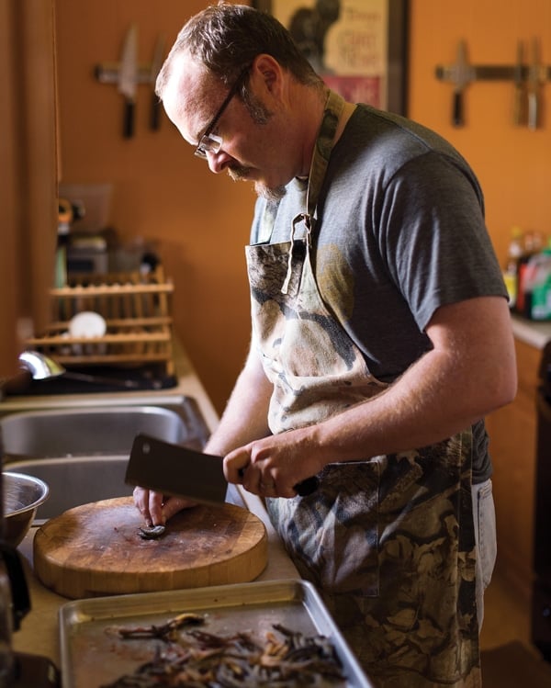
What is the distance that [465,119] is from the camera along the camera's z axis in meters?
3.17

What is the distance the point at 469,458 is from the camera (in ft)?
4.29

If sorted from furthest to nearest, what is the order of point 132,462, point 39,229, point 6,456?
point 6,456 → point 132,462 → point 39,229

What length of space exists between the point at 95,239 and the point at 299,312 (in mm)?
1552

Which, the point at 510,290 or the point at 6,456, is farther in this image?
the point at 510,290

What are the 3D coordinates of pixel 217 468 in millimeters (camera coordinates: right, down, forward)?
(-79, 170, 1228)

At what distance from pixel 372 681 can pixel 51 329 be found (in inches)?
57.8

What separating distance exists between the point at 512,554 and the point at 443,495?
6.51 ft

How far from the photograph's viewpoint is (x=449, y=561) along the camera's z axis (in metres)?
1.28

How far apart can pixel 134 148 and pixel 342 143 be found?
6.00 ft

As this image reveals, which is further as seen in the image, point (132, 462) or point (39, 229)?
point (132, 462)

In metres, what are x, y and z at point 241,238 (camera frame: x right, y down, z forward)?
(-0.12, -0.36, 3.09)

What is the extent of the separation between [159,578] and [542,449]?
188 centimetres

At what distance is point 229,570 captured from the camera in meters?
1.14

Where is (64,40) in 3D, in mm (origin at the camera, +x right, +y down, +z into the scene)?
(-674, -969, 2891)

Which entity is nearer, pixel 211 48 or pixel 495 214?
pixel 211 48

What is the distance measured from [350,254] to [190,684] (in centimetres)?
60

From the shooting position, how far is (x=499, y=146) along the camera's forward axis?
10.6 feet

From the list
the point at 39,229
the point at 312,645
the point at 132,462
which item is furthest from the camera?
the point at 132,462

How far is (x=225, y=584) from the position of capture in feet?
3.68

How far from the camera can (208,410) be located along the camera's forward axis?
7.02 ft

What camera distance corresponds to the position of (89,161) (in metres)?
2.97

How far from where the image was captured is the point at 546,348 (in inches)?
105
